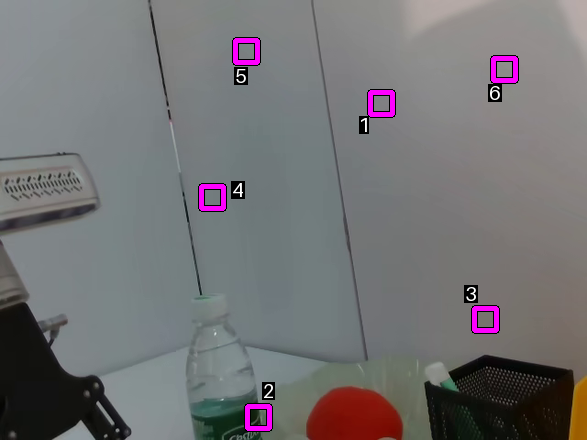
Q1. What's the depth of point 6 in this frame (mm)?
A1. About 567 millimetres from the camera.

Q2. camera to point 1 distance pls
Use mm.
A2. 688 millimetres or so.

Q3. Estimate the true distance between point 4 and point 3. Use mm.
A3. My estimate is 539 millimetres.

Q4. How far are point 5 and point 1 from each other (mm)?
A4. About 276 millimetres apart.

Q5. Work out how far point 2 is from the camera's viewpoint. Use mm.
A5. Close to 485 millimetres.

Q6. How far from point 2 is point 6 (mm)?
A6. About 414 millimetres, straight-line.

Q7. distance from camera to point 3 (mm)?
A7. 628 millimetres.

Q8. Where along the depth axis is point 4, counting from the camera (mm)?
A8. About 993 millimetres from the camera.

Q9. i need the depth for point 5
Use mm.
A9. Estimated at 860 millimetres.

